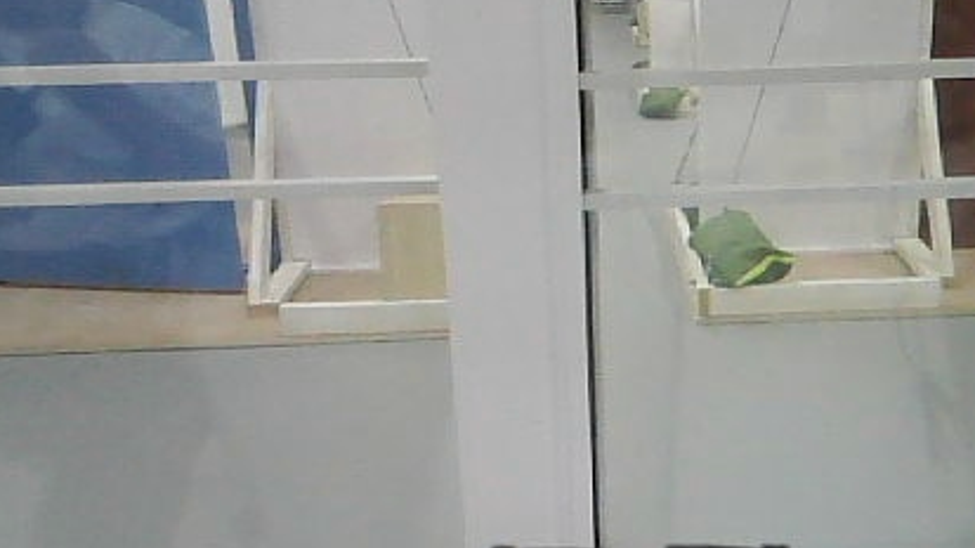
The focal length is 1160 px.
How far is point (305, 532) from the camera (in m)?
0.66
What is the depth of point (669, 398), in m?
0.62
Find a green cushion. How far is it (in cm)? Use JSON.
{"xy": [735, 251], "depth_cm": 60.3}
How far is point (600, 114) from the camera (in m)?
0.56
